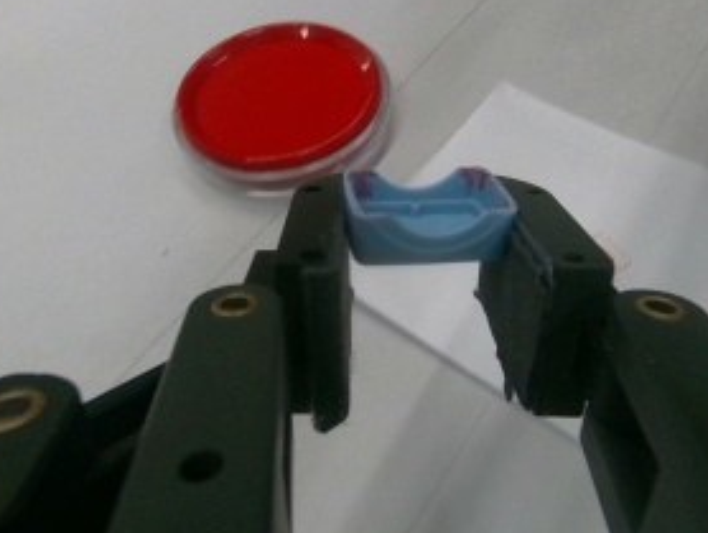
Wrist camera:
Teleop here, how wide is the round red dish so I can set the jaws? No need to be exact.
75 mm
